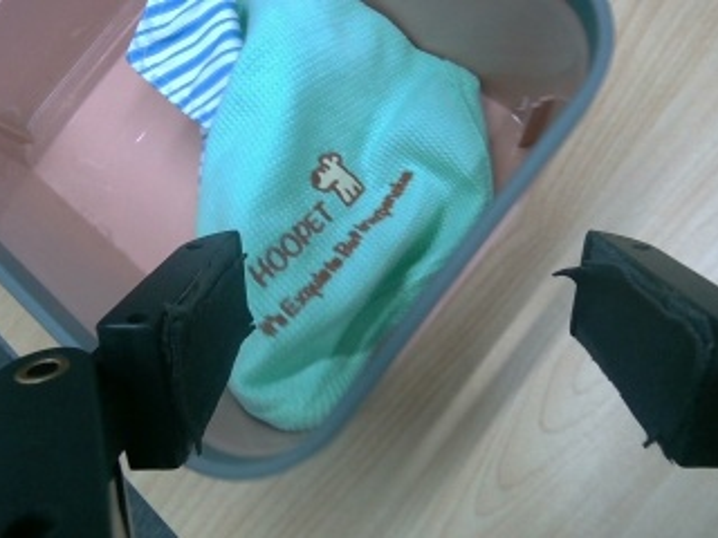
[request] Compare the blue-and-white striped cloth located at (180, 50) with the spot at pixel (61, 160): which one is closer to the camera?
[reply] the blue-and-white striped cloth located at (180, 50)
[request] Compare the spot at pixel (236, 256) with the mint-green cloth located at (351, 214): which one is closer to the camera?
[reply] the spot at pixel (236, 256)
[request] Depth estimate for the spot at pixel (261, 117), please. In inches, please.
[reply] 7.7 in
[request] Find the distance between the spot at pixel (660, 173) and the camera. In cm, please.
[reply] 21.5 cm
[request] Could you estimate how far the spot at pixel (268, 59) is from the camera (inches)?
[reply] 7.7 in
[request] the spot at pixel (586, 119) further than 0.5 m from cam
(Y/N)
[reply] N
